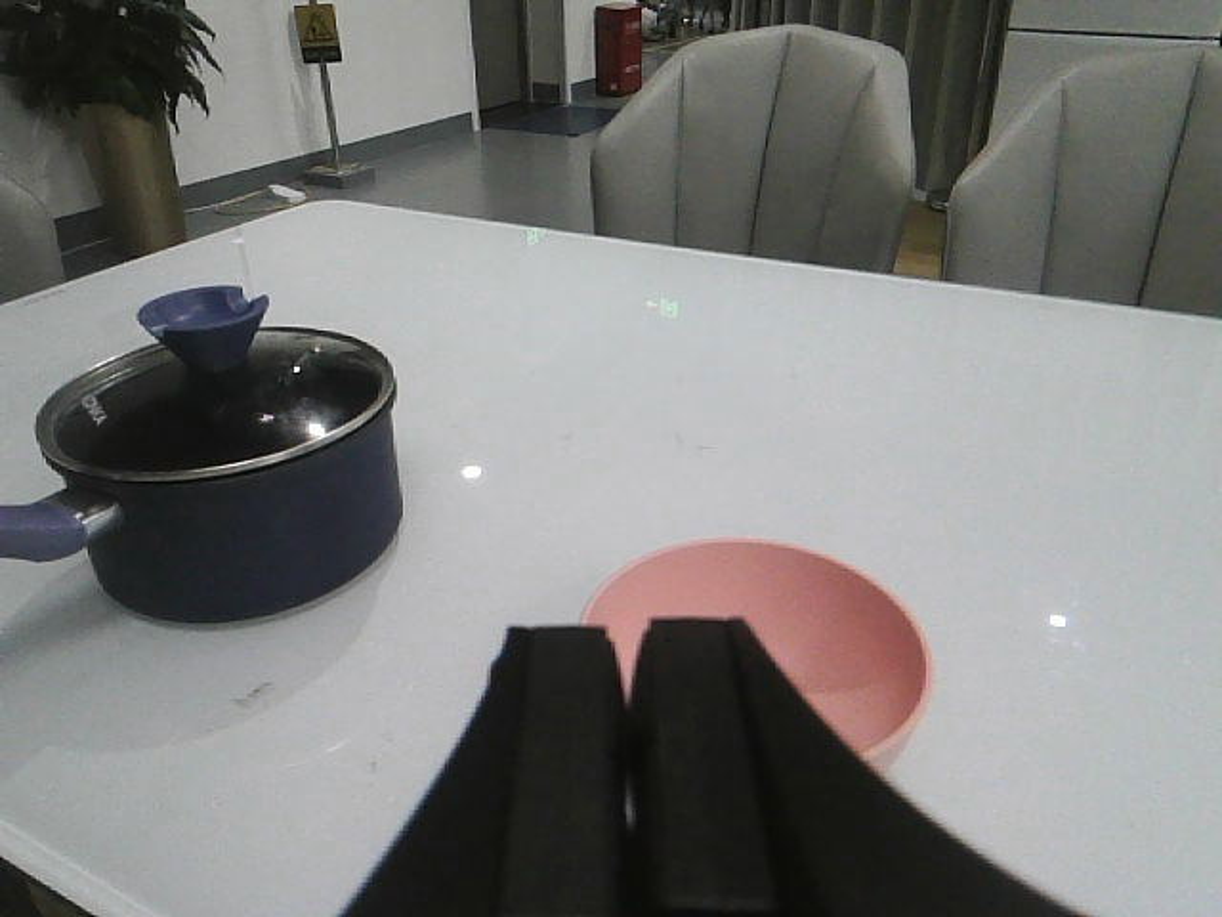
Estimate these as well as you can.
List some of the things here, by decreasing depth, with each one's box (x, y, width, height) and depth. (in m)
gray chair: [592, 25, 323, 246], 1.381 m
gray chair: [945, 48, 277, 267], 1.183 m
dark blue cooking pot: [0, 287, 401, 334], 0.420 m
pink bowl: [584, 539, 348, 231], 0.400 m

